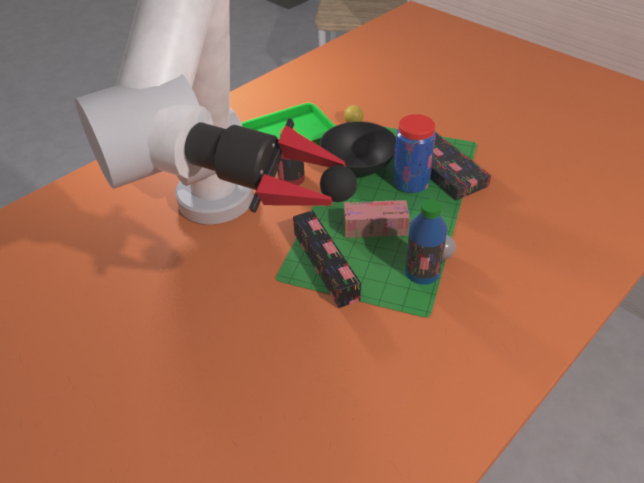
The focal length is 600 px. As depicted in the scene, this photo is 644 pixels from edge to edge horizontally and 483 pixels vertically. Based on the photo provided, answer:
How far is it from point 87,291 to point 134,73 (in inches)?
17.82

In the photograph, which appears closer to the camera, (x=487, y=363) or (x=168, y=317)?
(x=487, y=363)

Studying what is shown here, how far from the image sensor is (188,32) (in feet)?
2.25

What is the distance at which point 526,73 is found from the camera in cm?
144.9

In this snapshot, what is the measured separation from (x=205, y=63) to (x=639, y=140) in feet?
3.01

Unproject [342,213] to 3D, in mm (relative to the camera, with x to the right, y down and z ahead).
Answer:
(38, -51, 1105)

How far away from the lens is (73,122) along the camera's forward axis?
8.529 ft

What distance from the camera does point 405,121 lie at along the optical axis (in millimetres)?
1070

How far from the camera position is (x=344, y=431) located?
2.622ft

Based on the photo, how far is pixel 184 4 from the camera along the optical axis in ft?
2.23

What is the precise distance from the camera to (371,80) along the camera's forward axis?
1.44 meters

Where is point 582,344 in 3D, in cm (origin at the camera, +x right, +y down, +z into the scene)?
(38.6, 15.2, 88.9)

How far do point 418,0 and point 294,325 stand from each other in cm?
121.1

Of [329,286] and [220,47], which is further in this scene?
[329,286]

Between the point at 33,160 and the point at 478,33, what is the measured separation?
1.79m

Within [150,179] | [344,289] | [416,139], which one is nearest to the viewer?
[344,289]

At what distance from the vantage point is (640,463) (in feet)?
4.81
